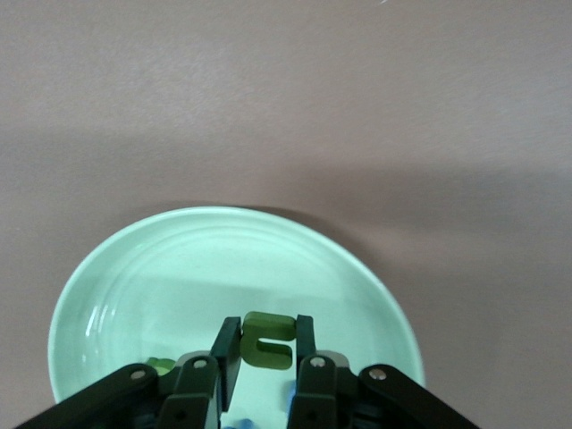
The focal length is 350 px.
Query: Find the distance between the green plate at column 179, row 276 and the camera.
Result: That's 191 mm.
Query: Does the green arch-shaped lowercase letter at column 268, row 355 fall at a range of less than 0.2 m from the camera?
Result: yes
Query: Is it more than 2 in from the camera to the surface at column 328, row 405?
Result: yes
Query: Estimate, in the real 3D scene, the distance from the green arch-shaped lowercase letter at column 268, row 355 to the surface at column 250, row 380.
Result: Around 65 mm.
